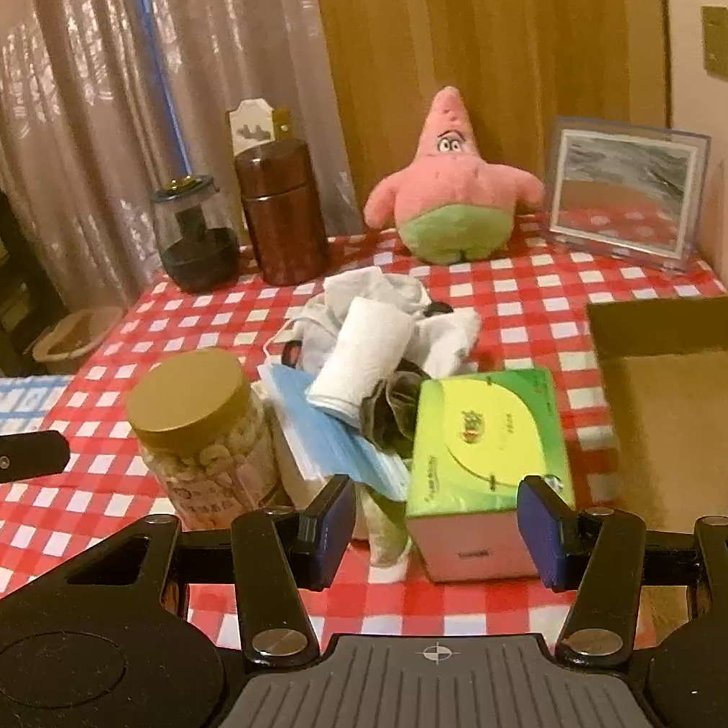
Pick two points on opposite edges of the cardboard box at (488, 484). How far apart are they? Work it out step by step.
Real span ≈ 14.3 cm
Endpoints: (480, 373), (495, 578)
Span in pixels = sqrt((495 - 480)^2 + (578 - 373)^2) = 206 px
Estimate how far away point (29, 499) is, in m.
0.444
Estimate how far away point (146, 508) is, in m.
0.432
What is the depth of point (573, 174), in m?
0.672
